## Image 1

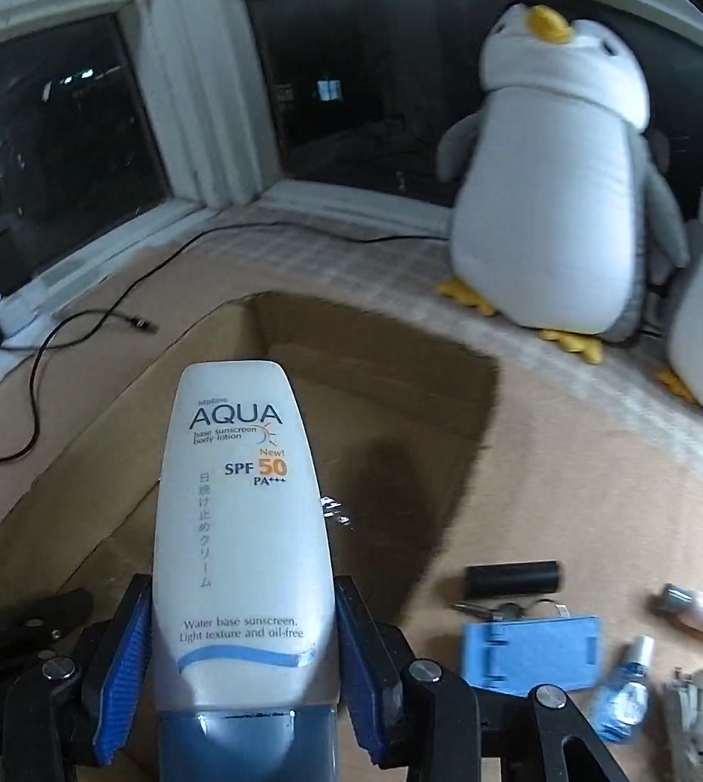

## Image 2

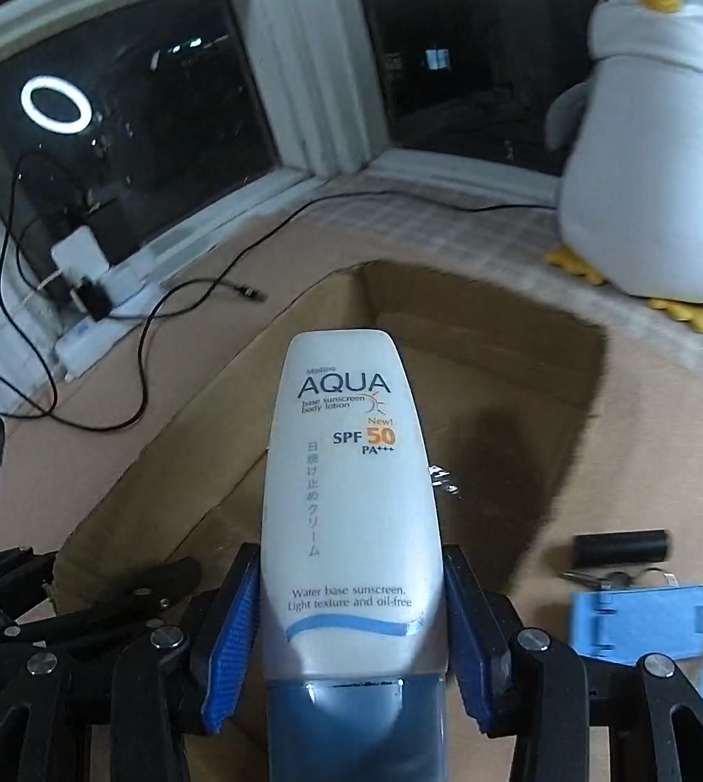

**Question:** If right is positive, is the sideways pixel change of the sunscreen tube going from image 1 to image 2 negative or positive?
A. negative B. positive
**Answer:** B

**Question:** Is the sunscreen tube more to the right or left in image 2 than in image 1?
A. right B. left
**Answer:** A

